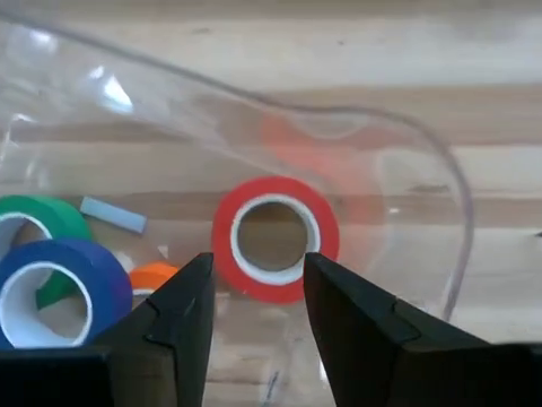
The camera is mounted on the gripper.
Question: Without moving the orange roll at (150,275), would the gripper need to be moved left to get in line with it?
Answer: yes

Question: Would you say the blue tape roll at (15,329) sits to the left of the gripper?
Answer: yes

Question: Does the gripper undershoot the orange roll at (150,275) with its fingertips when it advances 0.1 metres in its pointing direction?
Answer: no

